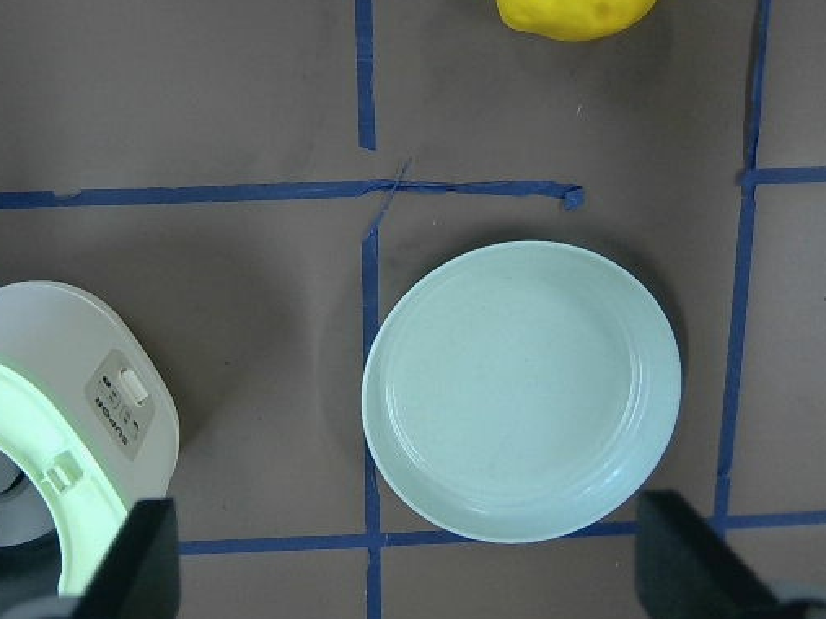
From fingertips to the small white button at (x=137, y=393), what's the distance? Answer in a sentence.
The gap between the jaw tips and the small white button at (x=137, y=393) is about 0.277 metres.
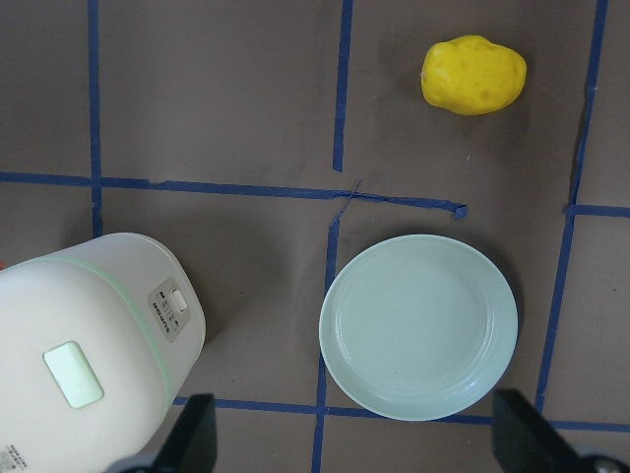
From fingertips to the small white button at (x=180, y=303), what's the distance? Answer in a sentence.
The gap between the jaw tips and the small white button at (x=180, y=303) is about 0.281 metres.
